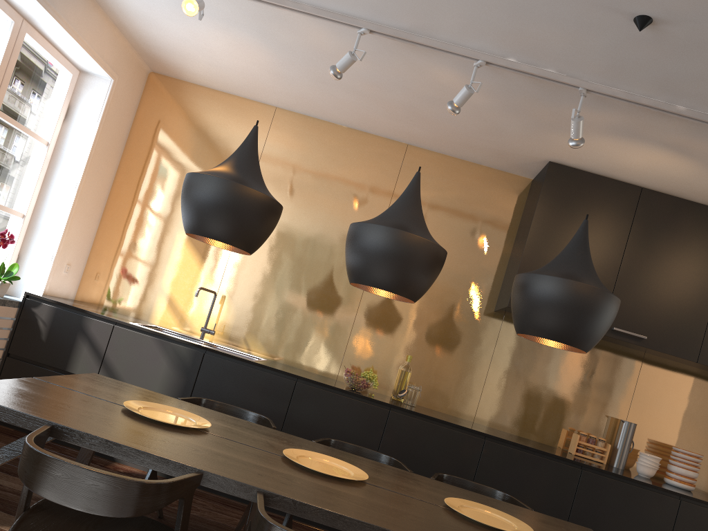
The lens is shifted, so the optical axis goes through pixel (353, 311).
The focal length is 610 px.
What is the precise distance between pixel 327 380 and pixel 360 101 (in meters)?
1.94

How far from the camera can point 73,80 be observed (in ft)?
14.2

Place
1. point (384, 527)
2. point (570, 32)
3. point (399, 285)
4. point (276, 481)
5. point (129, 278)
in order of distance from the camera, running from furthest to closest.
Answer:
point (129, 278), point (570, 32), point (399, 285), point (276, 481), point (384, 527)

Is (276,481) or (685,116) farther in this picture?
(685,116)

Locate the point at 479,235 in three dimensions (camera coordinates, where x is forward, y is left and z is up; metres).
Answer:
(4.66, -0.96, 0.58)

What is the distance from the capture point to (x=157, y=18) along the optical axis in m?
3.85

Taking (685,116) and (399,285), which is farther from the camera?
(685,116)

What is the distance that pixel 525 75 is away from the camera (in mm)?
3134

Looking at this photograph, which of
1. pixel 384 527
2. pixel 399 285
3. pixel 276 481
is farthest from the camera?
pixel 399 285

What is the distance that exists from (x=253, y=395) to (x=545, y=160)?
2556 millimetres

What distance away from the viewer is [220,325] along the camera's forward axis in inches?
185

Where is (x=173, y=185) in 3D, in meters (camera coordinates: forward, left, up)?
(4.78, 1.41, 0.98)

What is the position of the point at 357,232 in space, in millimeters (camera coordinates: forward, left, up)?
(2348, -15, 303)

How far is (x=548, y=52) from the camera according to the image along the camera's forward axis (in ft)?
9.62

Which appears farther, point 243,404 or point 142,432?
point 243,404

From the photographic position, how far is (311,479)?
7.13 ft

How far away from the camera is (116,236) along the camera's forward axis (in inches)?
188

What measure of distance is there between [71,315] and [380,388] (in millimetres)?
2214

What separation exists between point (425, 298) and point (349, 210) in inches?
35.2

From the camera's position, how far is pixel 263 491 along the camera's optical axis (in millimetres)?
1861

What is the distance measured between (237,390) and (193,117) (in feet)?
7.43

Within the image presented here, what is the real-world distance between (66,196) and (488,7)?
123 inches

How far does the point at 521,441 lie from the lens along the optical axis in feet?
13.5
